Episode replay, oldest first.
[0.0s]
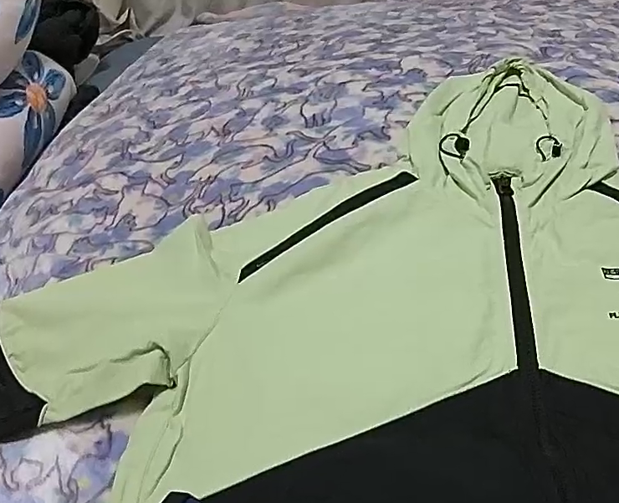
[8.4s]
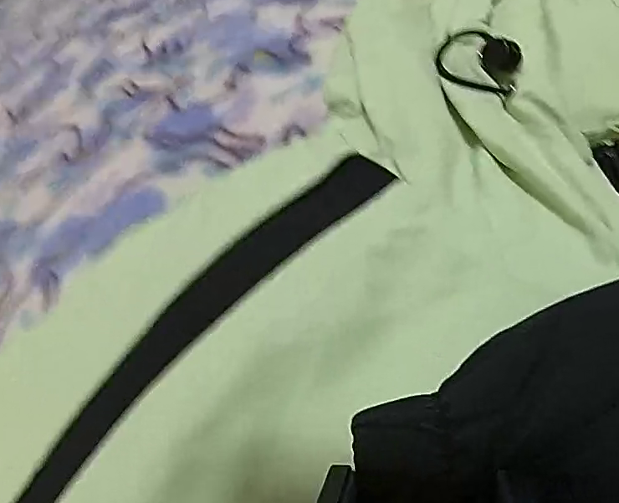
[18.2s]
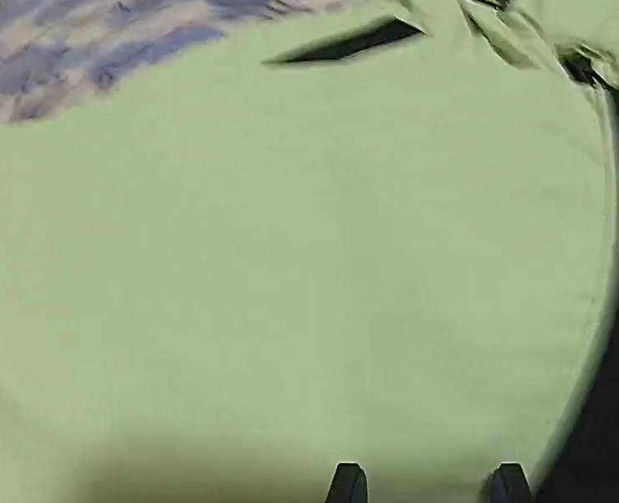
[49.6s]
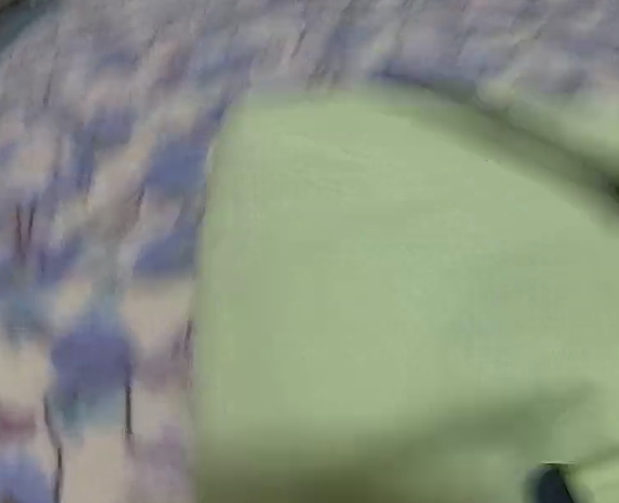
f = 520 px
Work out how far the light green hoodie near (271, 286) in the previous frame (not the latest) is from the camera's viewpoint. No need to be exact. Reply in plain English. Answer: Roughly 14 cm.
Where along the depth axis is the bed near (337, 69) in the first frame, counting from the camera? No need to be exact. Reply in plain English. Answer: Estimated at 82 cm.
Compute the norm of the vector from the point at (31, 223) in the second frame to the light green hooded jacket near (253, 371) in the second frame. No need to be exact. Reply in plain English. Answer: Approximately 19 cm.
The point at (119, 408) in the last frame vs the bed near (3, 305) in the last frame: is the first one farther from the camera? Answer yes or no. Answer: No
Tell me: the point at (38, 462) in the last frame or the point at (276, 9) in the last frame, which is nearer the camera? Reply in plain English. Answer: Closer: the point at (38, 462) in the last frame
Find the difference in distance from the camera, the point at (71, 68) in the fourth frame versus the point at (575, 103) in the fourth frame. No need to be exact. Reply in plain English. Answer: The point at (71, 68) in the fourth frame is 9 cm farther back.
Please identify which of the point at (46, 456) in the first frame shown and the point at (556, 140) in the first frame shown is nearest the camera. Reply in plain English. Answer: Looks like the point at (46, 456) in the first frame shown.
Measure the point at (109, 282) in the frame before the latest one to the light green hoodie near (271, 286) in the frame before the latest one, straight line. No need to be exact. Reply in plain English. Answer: They're about 5 cm apart.
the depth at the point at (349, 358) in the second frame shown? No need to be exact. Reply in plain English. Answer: Roughly 13 cm from the viewpoint.
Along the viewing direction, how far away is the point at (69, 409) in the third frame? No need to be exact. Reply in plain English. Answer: Around 12 cm.
